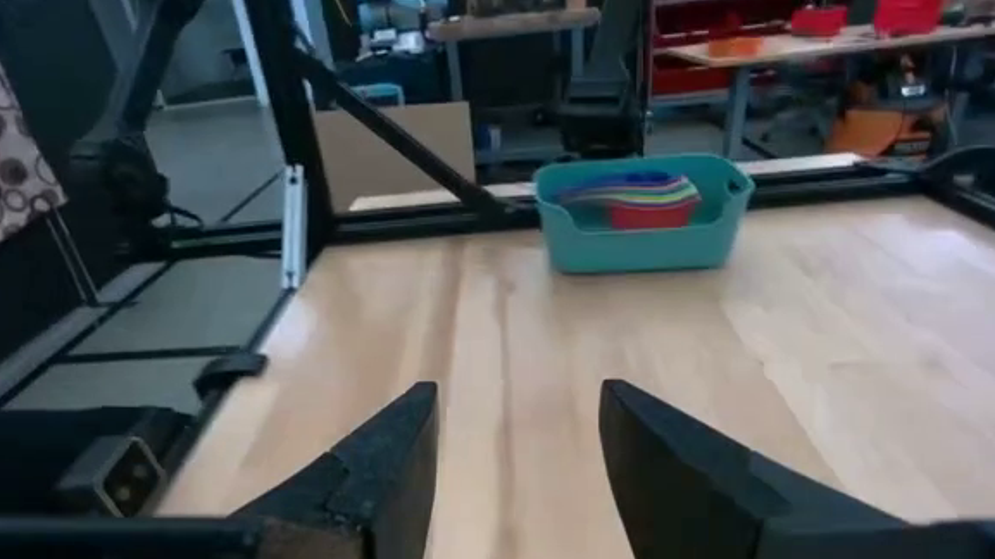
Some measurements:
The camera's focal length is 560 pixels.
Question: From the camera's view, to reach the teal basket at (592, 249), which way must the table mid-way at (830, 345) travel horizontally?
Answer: left

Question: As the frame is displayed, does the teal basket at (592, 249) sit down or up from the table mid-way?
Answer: up

